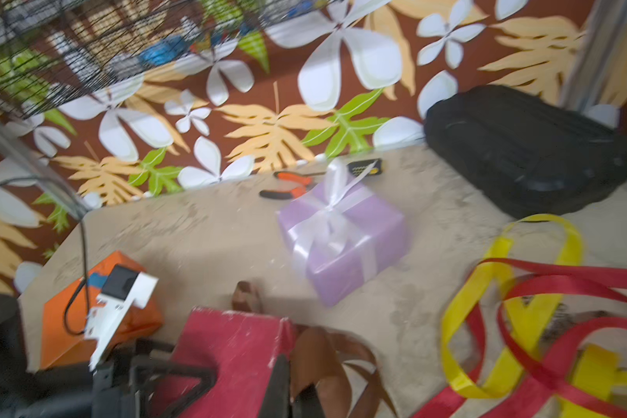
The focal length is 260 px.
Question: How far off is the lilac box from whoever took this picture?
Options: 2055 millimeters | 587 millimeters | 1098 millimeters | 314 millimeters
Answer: 314 millimeters

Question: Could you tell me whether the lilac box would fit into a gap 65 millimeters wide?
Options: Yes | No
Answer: No

